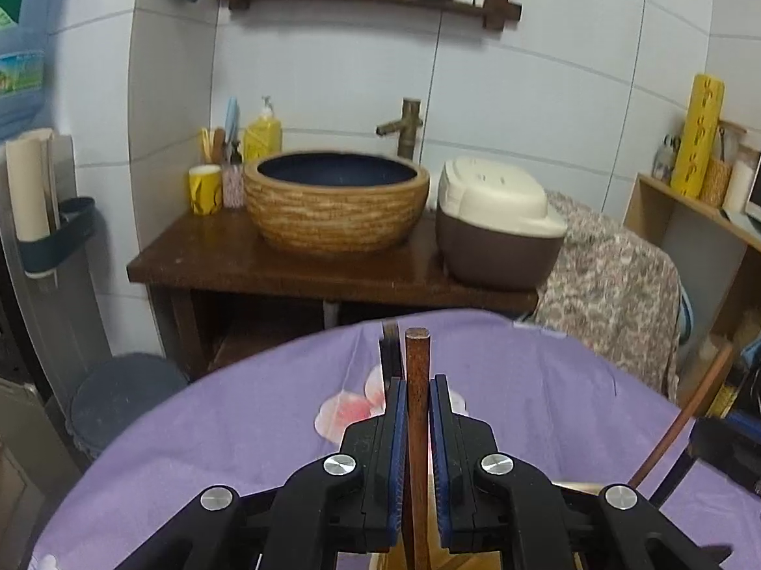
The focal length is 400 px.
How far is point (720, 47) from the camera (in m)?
0.823
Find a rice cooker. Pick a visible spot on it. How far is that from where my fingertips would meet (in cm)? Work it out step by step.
Where the fingertips would meet: at (418, 390), depth: about 13.1 cm
Rice cooker: at (498, 230), depth: about 61.6 cm
Forward = object depth - fingertip depth = 61.6 - 13.1 = 48.5 cm
Right of the fingertips: about 12.5 cm
Down from the fingertips: about -12.3 cm
Distance = sqrt(forward^2 + right^2 + down^2) = sqrt(48.5^2 + 12.5^2 + (-12.3)^2) = 51.6 cm
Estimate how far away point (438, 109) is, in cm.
97.3
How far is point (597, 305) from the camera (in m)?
0.716
